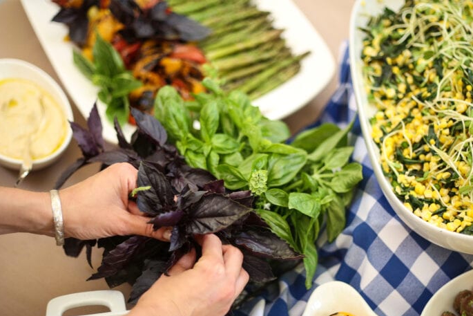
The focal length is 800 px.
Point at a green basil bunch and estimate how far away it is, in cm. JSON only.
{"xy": [266, 162], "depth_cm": 94.8}
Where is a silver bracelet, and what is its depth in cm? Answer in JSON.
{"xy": [57, 217], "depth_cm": 86.3}
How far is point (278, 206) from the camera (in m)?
0.961
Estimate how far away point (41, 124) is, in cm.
106.7
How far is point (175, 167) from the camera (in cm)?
91.5
